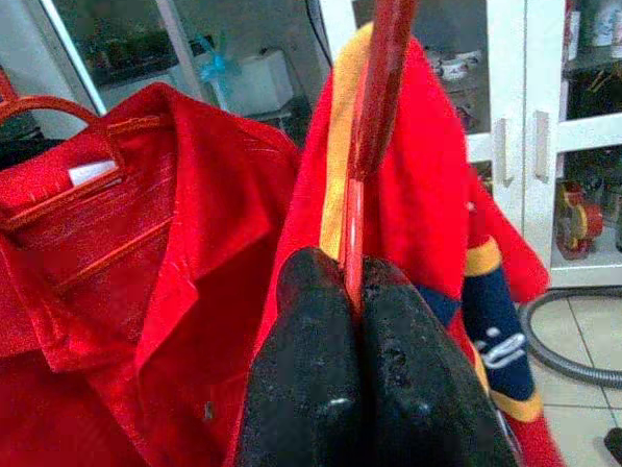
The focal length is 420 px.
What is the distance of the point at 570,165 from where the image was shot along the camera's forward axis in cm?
81.0

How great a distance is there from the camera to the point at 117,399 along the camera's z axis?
10.28 inches

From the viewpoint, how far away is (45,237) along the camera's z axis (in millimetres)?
258

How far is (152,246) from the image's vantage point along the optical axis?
11.28 inches

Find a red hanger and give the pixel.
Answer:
(378, 78)

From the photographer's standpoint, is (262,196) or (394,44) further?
(262,196)

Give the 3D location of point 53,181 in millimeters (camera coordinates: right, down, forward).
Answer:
(-162, -33, 264)

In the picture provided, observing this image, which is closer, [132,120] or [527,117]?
[132,120]

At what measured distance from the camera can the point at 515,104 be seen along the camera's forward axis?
2.505 feet

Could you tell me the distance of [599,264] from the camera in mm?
901

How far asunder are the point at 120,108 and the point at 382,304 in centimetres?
27.6

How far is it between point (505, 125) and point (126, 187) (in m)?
0.73

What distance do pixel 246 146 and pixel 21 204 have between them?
0.491ft

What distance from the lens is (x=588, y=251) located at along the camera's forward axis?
91.3 centimetres

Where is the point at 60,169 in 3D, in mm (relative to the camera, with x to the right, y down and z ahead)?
(-160, -41, 268)

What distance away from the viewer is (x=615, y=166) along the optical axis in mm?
799

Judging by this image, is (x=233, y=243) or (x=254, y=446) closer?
(x=254, y=446)

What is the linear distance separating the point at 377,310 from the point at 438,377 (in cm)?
1.6
